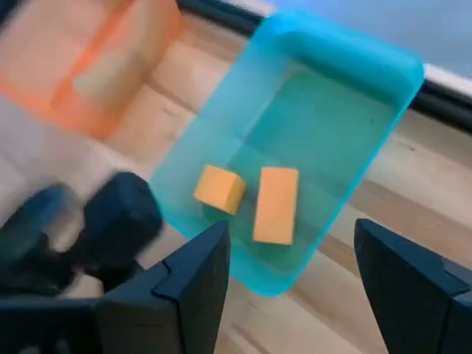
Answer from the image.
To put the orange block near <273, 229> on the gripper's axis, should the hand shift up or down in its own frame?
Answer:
down
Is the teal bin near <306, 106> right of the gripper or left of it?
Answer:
right
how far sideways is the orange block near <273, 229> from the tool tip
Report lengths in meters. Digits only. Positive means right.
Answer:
-0.004
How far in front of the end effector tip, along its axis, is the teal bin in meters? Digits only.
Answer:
0.202
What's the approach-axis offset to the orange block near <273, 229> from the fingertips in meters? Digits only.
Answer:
0.129
